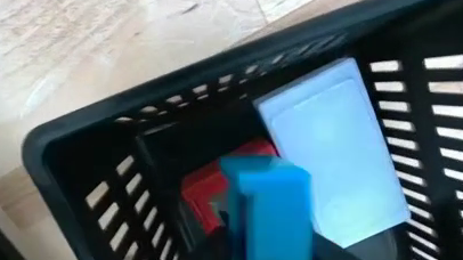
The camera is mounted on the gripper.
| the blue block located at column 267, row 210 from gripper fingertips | 1.4 in |
